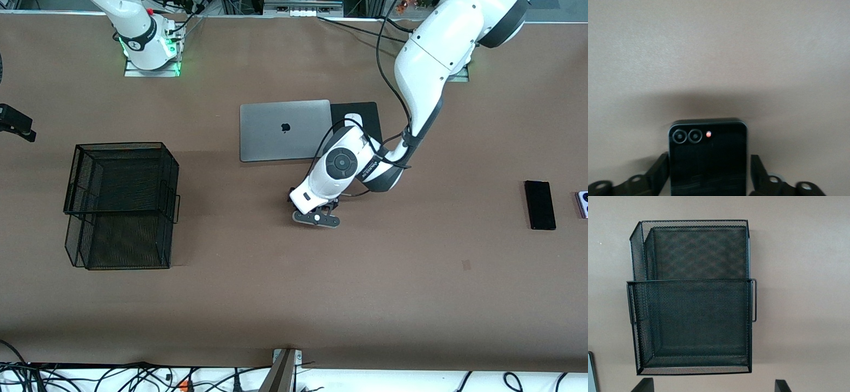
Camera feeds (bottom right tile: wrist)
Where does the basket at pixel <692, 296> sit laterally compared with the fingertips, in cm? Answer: 8.5 centimetres left.
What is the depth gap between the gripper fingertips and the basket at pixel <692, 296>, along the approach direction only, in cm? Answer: 38.9 centimetres.
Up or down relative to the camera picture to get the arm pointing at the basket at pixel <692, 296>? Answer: Up.
